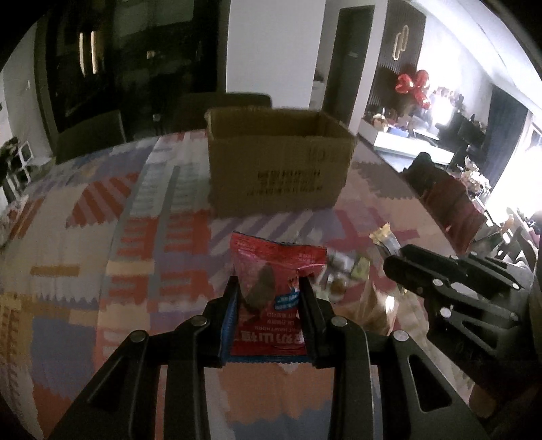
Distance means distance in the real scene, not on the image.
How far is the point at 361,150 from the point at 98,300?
31.80 inches

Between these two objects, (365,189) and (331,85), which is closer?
(365,189)

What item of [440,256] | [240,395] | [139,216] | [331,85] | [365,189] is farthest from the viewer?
[331,85]

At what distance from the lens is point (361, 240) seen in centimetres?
35.5

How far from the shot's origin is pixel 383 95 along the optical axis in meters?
1.923

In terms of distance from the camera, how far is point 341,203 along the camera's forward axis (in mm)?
419

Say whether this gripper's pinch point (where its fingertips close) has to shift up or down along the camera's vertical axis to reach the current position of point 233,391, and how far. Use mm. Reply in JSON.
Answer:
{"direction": "down", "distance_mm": 152}

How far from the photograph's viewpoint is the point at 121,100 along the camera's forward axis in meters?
1.006

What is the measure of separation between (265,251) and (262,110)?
0.340m

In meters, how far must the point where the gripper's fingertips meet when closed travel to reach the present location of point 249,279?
0.026

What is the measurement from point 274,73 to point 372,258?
4.385 ft

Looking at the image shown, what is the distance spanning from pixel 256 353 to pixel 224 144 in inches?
9.46

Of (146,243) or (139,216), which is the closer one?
(146,243)

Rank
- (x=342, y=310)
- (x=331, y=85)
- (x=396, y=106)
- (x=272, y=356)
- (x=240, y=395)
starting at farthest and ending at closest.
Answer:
1. (x=331, y=85)
2. (x=396, y=106)
3. (x=342, y=310)
4. (x=240, y=395)
5. (x=272, y=356)

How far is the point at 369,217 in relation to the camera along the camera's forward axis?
0.399 meters

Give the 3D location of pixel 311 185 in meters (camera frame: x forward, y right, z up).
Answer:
(0.345, 0.074, 0.076)

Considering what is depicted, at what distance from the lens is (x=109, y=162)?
1.577ft

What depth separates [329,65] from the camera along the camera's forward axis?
2542mm

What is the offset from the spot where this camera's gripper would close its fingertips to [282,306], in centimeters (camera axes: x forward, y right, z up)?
(-2.8, 0.8, -0.4)

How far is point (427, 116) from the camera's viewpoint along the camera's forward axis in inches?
81.97

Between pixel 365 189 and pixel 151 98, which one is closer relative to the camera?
pixel 365 189

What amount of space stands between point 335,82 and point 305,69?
227.5cm

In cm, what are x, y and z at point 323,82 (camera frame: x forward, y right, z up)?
(279.1, 93.4, 250.3)

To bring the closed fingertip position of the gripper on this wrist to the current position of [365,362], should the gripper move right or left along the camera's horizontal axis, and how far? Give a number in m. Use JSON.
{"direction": "right", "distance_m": 0.033}

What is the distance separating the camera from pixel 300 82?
1.173 m

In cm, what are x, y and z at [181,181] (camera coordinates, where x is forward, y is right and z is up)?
(42.6, -19.4, 10.9)

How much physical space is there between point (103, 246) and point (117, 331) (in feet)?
0.554
